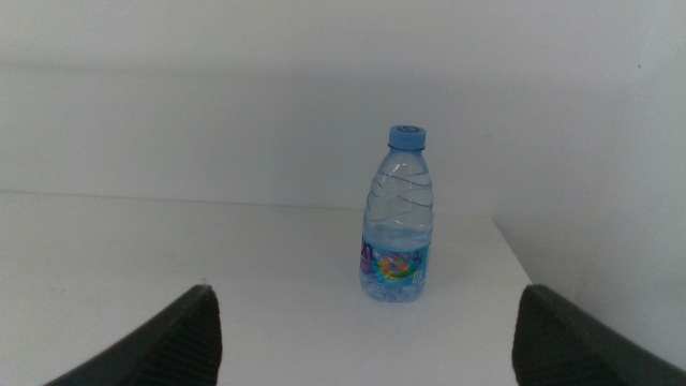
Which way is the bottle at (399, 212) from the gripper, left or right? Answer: right
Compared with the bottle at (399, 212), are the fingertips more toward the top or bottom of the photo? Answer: bottom
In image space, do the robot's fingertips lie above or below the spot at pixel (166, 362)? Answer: above
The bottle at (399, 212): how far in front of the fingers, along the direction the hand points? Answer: 30.2 centimeters
